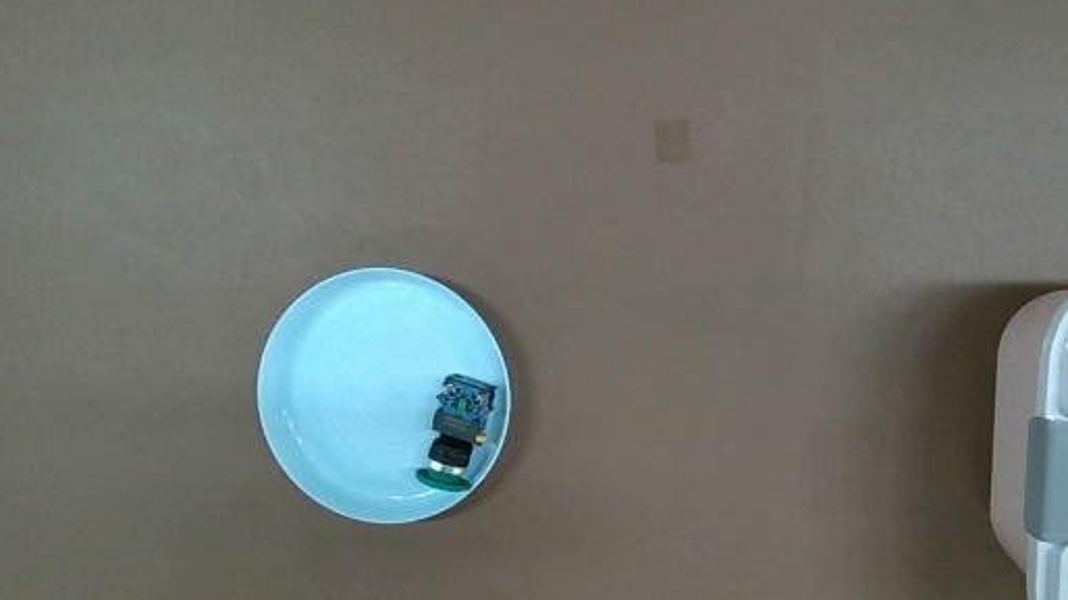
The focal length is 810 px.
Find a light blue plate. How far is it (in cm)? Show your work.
Pixel: (362, 349)
Edge pixels: (384, 268), (384, 522)
Apparent span = 522 - 268 = 254 px
Actual span ≈ 18.3 cm
Distance = focal length * actual span / apparent span = 810 * 18.3 / 254 = 58.4 cm
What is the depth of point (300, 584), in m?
0.61
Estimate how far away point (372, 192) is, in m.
0.58
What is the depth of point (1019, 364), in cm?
48.1
